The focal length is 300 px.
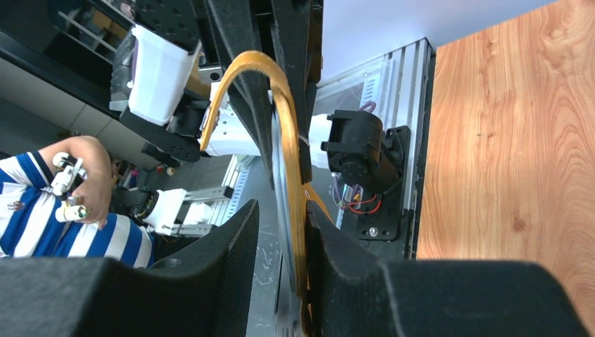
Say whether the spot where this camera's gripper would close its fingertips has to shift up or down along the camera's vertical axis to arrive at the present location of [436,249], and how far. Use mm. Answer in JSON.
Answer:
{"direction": "down", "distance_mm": 87}

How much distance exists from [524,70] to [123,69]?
2.056ft

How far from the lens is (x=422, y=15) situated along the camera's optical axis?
55.3cm

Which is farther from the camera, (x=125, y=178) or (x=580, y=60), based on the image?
(x=125, y=178)

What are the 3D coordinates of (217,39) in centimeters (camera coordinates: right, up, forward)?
(-4.0, 6.6, 15.7)

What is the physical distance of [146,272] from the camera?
42 mm

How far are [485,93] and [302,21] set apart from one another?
16.56 inches

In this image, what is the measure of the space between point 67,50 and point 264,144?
460.0 centimetres

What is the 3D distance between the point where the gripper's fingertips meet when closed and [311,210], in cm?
2.8

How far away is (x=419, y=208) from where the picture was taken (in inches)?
17.44

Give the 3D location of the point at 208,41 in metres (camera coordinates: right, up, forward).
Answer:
(-0.051, 0.073, 0.175)

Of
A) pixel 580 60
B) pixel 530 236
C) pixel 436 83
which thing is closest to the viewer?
pixel 530 236

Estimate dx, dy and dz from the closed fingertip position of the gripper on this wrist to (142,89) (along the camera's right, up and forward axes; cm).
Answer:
(-17.6, 11.2, 21.1)

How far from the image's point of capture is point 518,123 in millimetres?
390

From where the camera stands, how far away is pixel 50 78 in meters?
3.280

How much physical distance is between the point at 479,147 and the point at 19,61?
14.037 ft

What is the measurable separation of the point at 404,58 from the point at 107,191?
0.906 metres

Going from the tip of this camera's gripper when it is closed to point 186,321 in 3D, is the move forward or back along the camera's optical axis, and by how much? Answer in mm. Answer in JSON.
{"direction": "back", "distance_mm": 93}

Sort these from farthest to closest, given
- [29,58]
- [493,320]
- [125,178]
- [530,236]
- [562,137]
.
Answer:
[125,178] → [29,58] → [562,137] → [530,236] → [493,320]

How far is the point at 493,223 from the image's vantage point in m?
0.356

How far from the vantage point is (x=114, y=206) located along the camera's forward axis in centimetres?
97.7

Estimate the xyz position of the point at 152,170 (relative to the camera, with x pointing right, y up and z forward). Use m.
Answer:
(-2.039, -0.062, 4.315)

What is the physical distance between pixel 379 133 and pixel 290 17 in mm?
297

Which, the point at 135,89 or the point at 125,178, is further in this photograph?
the point at 125,178

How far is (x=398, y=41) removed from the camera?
0.615 m

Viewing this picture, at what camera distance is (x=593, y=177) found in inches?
12.30

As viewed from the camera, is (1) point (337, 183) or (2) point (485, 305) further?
(1) point (337, 183)
